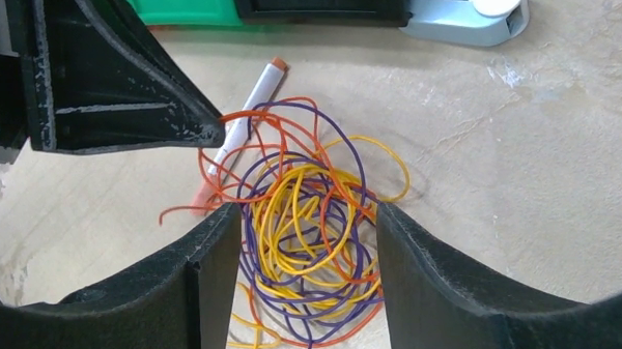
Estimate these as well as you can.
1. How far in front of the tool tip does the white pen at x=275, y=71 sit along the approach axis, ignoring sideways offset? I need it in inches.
about 6.4 inches
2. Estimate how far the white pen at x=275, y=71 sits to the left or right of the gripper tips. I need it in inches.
0.9 inches to the left
